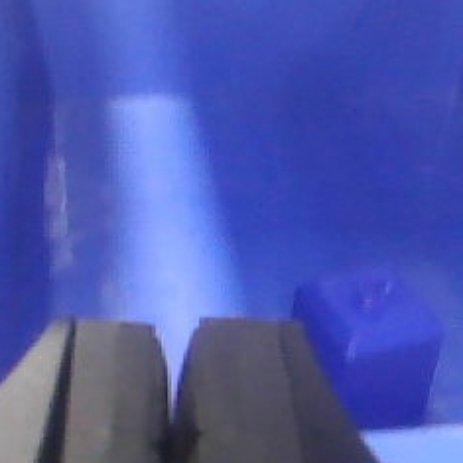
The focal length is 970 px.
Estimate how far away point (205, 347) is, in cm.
11.5
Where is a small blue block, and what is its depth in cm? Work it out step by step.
Pixel: (375, 335)
Endpoints: (342, 275), (423, 420)
Apparent size = √((423 - 342)² + (420 - 275)²) = 166 px
Physical size ≈ 7.0 cm
Depth = focal length · physical size / apparent size = 970 · 7.0 / 166 = 40.9 cm
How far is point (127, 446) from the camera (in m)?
0.097
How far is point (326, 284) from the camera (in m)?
0.398
